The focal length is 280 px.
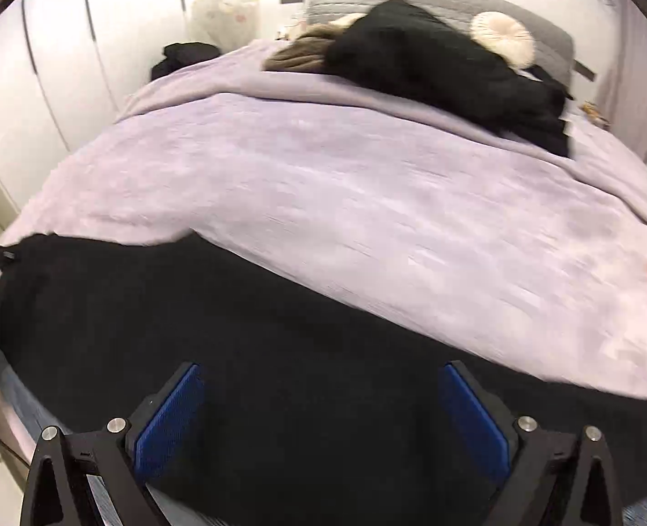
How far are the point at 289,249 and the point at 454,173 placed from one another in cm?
20.1

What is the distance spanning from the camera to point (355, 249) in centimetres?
19.1

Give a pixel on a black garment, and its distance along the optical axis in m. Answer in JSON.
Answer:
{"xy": [442, 69], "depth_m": 0.303}

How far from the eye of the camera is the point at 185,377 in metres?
0.091

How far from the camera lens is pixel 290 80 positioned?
40.1cm

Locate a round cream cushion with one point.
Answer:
[504, 37]

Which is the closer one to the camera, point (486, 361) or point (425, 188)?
point (486, 361)

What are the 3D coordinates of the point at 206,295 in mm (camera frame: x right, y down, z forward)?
(-72, 19, 161)

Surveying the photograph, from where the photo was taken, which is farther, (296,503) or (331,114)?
(331,114)

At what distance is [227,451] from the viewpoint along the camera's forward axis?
0.355 feet

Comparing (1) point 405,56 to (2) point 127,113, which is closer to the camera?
(1) point 405,56

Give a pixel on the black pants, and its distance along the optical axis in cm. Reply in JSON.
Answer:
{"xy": [283, 338], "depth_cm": 14.6}

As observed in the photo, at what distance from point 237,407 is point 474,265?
18.2cm

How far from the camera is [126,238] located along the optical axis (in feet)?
0.724

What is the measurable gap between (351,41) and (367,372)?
44.3 cm

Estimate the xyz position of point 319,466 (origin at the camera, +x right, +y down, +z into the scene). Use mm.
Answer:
(-2, 94, 105)

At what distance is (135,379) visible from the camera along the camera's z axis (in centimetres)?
12.7

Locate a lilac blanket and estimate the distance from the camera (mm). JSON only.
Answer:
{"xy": [351, 192], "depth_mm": 235}

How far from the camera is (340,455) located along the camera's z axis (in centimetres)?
10.9

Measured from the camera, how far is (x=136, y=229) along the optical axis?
0.227m

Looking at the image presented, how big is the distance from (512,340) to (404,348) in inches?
3.10
